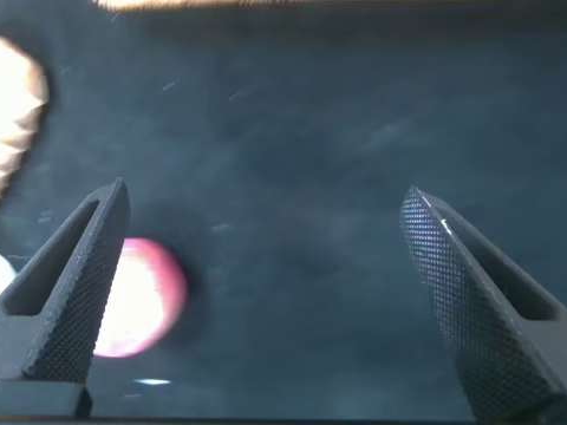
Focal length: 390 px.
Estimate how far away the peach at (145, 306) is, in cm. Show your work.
Real size ≈ 7.1 cm
Edges: (131, 356), (162, 246)
Size in the image = √((162 - 131)² + (356 - 246)²) = 114 px
Depth = focal length × real size / size in the image = 390 × 7.1 / 114 = 24.3 cm
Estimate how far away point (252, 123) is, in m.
0.25
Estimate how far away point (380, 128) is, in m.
0.23
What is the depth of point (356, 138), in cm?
23.8
